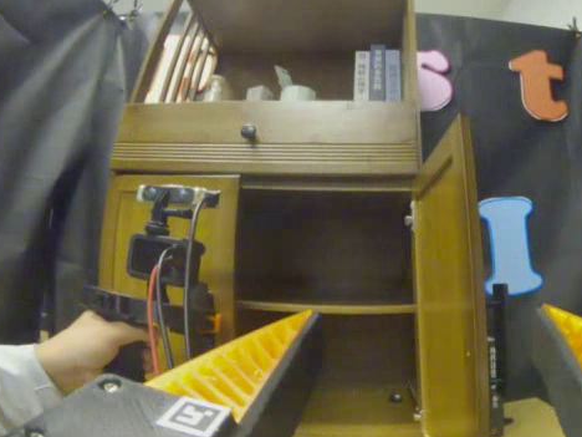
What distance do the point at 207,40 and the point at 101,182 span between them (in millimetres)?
549

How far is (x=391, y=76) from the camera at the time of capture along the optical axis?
34.85 inches

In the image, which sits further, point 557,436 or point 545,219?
point 545,219

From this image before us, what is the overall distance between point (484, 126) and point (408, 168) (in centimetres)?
63.4

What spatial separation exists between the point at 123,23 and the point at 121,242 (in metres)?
0.985

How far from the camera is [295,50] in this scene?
3.546 feet

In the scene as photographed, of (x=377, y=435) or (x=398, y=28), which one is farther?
(x=398, y=28)

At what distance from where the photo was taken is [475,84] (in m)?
1.072

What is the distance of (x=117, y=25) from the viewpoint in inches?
44.56

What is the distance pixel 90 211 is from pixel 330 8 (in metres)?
0.898

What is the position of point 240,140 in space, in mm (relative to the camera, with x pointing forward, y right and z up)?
(638, -85, 139)

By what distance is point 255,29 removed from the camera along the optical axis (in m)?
1.008

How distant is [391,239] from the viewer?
0.876 meters

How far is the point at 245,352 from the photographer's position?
0.138 m

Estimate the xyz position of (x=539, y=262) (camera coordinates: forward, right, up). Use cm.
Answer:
(93.5, 65.7, -16.2)

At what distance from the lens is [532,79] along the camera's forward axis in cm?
103.5

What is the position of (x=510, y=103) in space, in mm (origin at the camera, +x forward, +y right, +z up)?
(1035, 662, 391)

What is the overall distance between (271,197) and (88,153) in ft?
2.310

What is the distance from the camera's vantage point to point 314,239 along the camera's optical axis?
89.9 cm

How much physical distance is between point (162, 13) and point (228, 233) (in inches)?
42.98

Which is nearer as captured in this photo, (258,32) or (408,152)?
(408,152)
